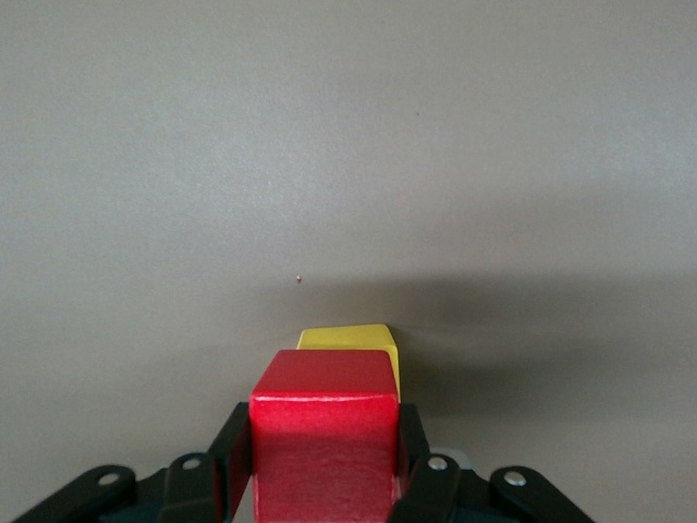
how far away is the point at (400, 81) from the camera in this shot
Report lengths in centimetres. Use a full sentence. Answer: From where the picture was taken, the point at (400, 81) is about 22.6 cm away.
Between the point at (575, 349) and the point at (400, 81), what's the distance (centimetres)? Reply in plain English. Answer: Straight-line distance, the point at (575, 349) to the point at (400, 81): 18.4 cm.
Tell me how far into the scene the point at (619, 412) sits, measured from the camera. Report lengths in centimetres. Use a full sentence. Answer: Relative to the camera, the point at (619, 412) sits at a depth of 25.4 cm.
Compute the depth of the point at (294, 291) in camera coordinates. Report lengths in centimetres. Use a full sentence. Answer: From where the picture was taken, the point at (294, 291) is about 23.9 cm away.
i need the depth for the point at (585, 106)
Report lengths in centimetres. Use a full sentence. Answer: The distance from the camera to the point at (585, 106) is 23.0 cm.
What's the depth to the point at (575, 349) (centimetres)? Use a full sentence. Answer: The camera sees the point at (575, 349) at a depth of 24.8 cm.
How far is the point at (585, 106) away from the point at (173, 405) (centimetres)? Use a full sentence. Answer: The real-world distance between the point at (585, 106) and the point at (173, 405) is approximately 28.9 cm.
What's the depth of the point at (506, 426) in this frame (centimetres)? Use a full sentence. Answer: From the viewpoint of this photo, the point at (506, 426) is 25.4 cm away.
